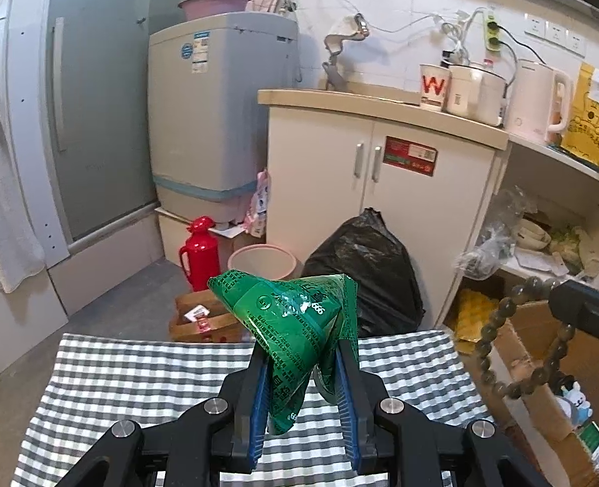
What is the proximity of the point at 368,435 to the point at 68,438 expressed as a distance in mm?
359

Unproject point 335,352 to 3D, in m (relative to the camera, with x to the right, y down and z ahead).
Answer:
(0.013, 0.039, 0.106)

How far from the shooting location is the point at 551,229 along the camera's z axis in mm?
829

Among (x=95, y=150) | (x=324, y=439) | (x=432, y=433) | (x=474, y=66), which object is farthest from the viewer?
(x=95, y=150)

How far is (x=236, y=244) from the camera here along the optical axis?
3.759ft

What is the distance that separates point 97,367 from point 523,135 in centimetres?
103.6

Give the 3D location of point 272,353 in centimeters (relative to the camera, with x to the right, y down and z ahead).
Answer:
(-0.9, 3.5, 9.5)

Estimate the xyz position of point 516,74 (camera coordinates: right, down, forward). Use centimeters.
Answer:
(60.8, -50.0, 61.1)

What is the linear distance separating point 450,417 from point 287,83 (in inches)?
46.73

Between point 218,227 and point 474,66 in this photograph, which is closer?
point 474,66

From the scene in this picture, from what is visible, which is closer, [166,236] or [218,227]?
[218,227]

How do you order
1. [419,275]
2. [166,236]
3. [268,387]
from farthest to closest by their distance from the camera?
1. [166,236]
2. [419,275]
3. [268,387]

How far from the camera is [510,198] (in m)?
0.767

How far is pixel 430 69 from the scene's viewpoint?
664 millimetres

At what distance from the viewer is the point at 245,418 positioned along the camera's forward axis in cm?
7.1

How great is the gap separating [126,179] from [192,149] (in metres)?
0.378

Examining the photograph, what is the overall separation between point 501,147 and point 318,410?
702 millimetres

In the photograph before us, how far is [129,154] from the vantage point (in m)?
1.111

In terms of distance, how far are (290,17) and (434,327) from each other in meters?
1.399

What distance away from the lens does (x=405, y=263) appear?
774 millimetres

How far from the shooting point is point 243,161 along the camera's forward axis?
1038 mm

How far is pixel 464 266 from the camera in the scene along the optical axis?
77.4 cm

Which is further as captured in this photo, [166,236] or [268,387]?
[166,236]
